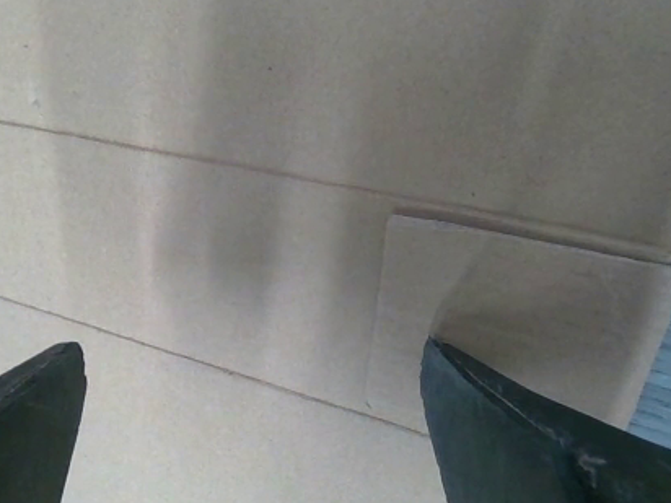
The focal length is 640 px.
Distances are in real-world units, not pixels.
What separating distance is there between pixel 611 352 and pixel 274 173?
81mm

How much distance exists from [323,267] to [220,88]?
0.048 metres

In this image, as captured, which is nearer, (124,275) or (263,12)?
(263,12)

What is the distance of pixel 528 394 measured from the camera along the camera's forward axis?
0.110 meters

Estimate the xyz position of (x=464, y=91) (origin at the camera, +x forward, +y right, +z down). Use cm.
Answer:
(12.8, 2.5, -3.1)

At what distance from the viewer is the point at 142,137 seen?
15.6cm

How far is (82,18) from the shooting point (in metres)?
0.149

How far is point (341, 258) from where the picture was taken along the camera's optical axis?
15.1cm

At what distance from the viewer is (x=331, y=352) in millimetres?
162

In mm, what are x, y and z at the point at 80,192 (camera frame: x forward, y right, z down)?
(170, -70, -16)

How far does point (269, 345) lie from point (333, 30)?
8.0cm

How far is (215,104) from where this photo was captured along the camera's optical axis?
5.76 inches

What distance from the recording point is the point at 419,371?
155mm

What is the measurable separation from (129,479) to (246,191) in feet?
0.396

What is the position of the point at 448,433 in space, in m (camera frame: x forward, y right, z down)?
(0.132, 0.023, 0.037)

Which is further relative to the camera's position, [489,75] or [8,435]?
[489,75]

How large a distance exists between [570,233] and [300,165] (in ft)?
0.189

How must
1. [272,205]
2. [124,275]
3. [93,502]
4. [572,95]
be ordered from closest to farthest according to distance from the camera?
1. [572,95]
2. [272,205]
3. [124,275]
4. [93,502]

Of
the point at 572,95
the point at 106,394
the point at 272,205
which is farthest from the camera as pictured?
the point at 106,394

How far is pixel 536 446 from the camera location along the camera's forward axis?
0.091 m

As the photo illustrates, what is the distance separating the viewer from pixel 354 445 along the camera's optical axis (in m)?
0.171

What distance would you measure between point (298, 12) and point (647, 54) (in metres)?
0.064

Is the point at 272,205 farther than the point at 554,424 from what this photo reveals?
Yes
